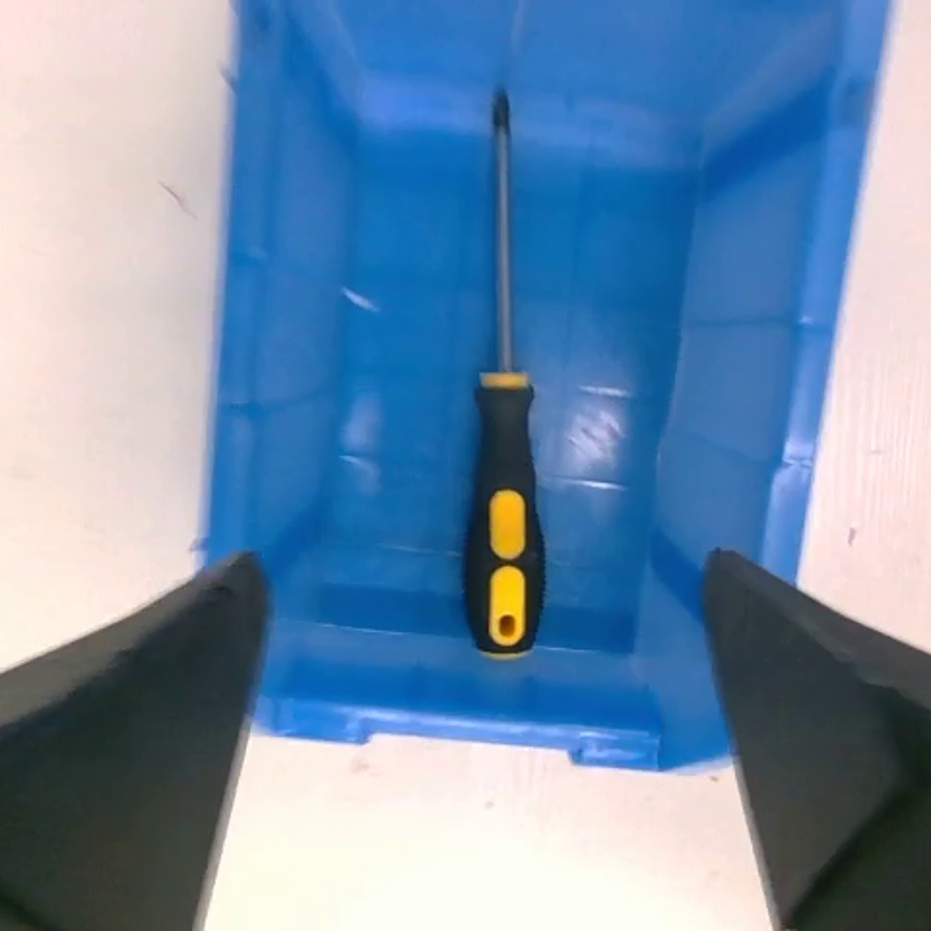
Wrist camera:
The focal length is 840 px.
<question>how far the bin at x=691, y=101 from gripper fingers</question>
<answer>21.3 centimeters</answer>
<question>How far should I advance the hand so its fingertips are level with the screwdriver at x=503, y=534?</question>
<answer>9.3 centimeters</answer>
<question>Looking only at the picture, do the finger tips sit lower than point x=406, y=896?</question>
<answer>no</answer>
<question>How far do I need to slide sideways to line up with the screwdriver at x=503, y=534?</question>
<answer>0.4 centimeters to the right</answer>
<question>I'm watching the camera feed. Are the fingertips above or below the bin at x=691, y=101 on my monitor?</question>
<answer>below</answer>
